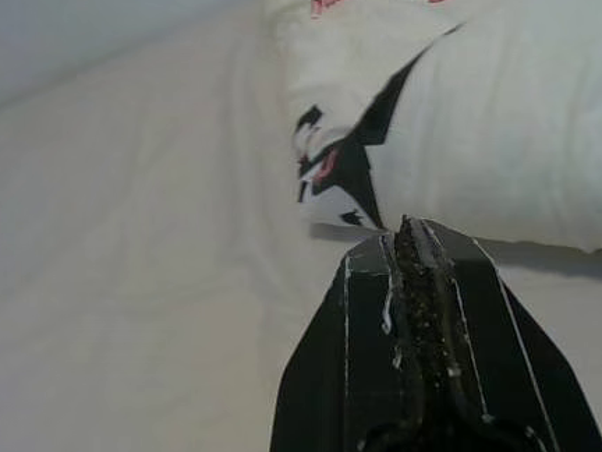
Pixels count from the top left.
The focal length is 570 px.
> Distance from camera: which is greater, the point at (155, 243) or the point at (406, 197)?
The point at (155, 243)
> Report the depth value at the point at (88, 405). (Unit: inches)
~15.2 inches
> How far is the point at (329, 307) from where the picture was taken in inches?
~3.0 inches
